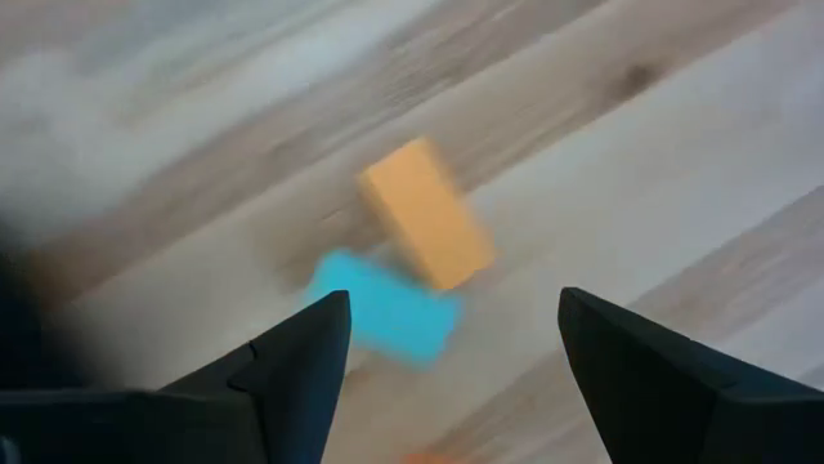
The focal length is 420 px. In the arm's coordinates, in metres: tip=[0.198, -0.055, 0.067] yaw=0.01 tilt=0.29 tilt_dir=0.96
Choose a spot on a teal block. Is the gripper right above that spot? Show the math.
Teal block: at (404, 316)
Where the gripper would land: (412, 262)
Error right in the picture ~ -0.003 m
Error up in the picture ~ -0.024 m
Picture right, in the arm's axes = (cos(yaw), sin(yaw)) = (cos(0.01), sin(0.01)) = (1.000, 0.010)
Picture up, in the arm's axes = (-sin(yaw), cos(yaw)) = (-0.010, 1.000)
Move = error right * picture right + error up * picture up = -0.003 * (1.000, 0.010) + (-0.024) * (-0.010, 1.000) = (-0.003, -0.024) m
Goal = tip + move = (0.198, -0.055) + (-0.003, -0.024) = (0.195, -0.079) m
Distance to move = sqrt((-0.003)**2 + (-0.024)**2) = 0.024 m
Lined up (within 0.02 m)? 0.024 >= 0.02, so no
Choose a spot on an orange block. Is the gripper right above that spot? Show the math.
Orange block: at (407, 184)
Where the gripper would land: (412, 262)
Error right in the picture ~ -0.003 m
Error up in the picture ~ 0.033 m
Picture right, in the arm's axes = (cos(yaw), sin(yaw)) = (cos(0.01), sin(0.01)) = (1.000, 0.010)
Picture up, in the arm's axes = (-sin(yaw), cos(yaw)) = (-0.010, 1.000)
Move = error right * picture right + error up * picture up = -0.003 * (1.000, 0.010) + 0.033 * (-0.010, 1.000) = (-0.003, 0.033) m
Goal = tip + move = (0.198, -0.055) + (-0.003, 0.033) = (0.195, -0.022) m
Distance to move = sqrt((-0.003)**2 + 0.033**2) = 0.033 m
Lined up (within 0.02 m)? 0.033 >= 0.02, so no
